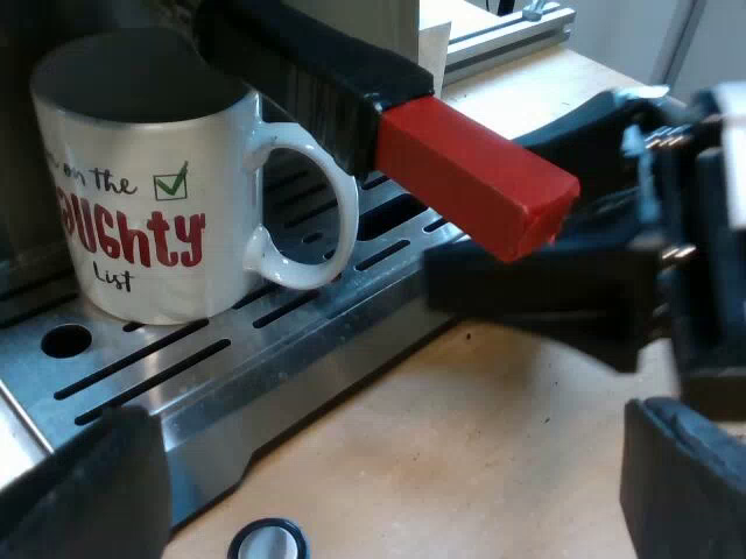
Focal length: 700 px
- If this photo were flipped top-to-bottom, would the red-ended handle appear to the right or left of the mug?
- right
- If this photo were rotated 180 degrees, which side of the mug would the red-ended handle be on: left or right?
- left
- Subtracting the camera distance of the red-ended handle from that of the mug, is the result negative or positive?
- positive
